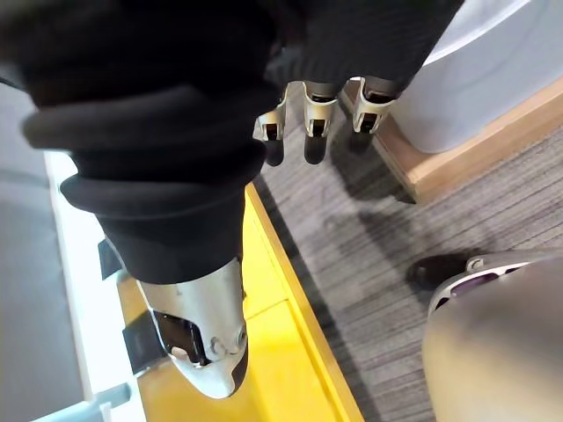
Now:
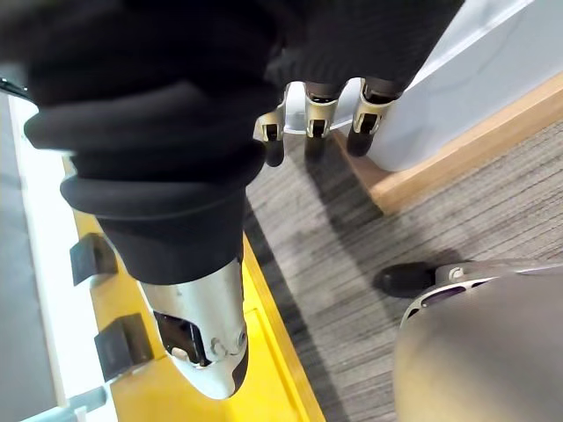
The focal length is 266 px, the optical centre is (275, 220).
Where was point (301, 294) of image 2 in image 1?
[328, 289]
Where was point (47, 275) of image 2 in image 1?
[73, 272]
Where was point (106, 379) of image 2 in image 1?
[135, 371]
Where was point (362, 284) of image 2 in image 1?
[394, 277]
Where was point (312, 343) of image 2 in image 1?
[340, 339]
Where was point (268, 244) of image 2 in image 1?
[293, 239]
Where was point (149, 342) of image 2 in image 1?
hidden
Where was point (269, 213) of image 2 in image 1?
[293, 207]
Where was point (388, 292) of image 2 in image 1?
[422, 285]
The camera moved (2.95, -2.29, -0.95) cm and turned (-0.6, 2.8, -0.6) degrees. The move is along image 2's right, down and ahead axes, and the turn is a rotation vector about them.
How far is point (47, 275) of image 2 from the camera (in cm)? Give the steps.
Same point in image 1: (73, 272)
Lens distortion: small
With the camera's turn undone = (73, 272) rotated by (0.6, -2.8, 0.6) degrees = (52, 269)
Parallax in y = 269 - 275 = -6 px, too small to triangulate
Depth ≈ 91.8 cm
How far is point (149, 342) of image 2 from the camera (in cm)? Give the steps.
Same point in image 1: hidden, so can't triangulate
Depth ≈ 54.9 cm
